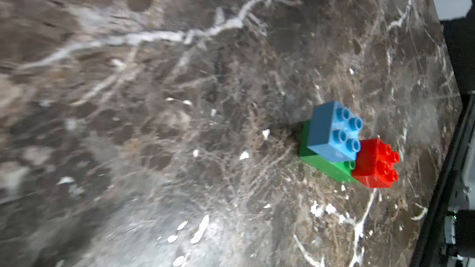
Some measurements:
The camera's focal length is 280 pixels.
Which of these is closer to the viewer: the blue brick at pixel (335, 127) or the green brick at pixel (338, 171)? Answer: blue brick
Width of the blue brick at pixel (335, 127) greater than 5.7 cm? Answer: no
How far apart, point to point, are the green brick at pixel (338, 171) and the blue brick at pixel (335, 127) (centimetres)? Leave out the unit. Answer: 5.3
